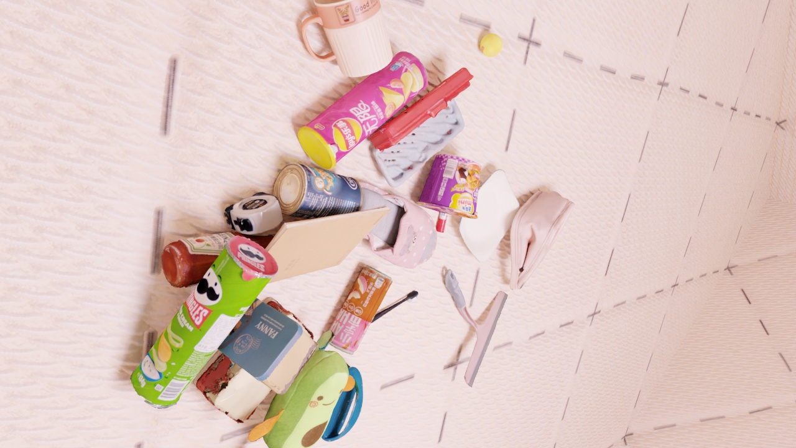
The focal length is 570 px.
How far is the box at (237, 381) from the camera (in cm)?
84.4
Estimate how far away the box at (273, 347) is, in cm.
76.3
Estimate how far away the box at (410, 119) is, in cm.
93.5
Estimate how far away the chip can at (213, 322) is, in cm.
71.5
